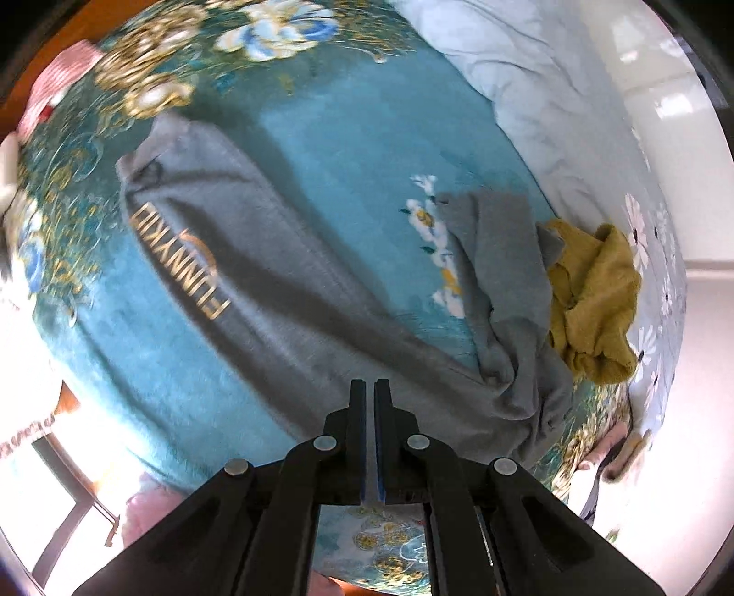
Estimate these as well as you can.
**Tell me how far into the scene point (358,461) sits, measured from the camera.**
7.3 cm

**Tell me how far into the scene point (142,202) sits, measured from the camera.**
21.5 cm

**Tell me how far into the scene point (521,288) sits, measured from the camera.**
32.9 cm

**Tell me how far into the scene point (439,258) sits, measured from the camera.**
32.6 cm

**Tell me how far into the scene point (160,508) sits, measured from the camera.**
22.1 cm

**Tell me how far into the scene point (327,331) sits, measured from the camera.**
28.9 cm

